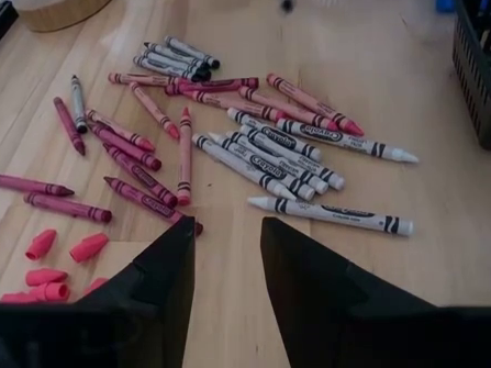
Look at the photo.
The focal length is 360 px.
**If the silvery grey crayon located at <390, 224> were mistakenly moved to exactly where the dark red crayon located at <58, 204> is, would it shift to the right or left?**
left

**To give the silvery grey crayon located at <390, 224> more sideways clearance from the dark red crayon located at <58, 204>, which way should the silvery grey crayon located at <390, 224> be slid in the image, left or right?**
right

